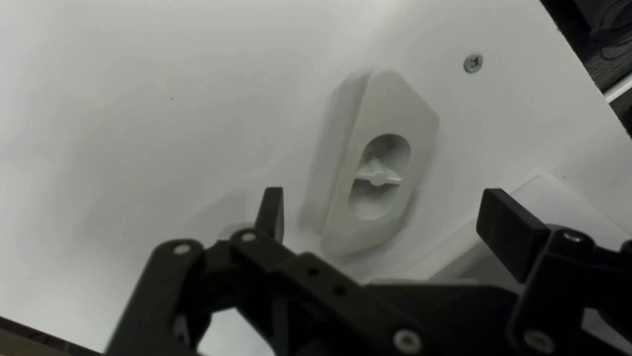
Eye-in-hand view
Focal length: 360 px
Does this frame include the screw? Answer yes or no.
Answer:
Yes.
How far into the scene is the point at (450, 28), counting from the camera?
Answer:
Approximately 14.2 cm.
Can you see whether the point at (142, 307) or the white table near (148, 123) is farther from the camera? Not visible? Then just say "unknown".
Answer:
The white table near (148, 123).
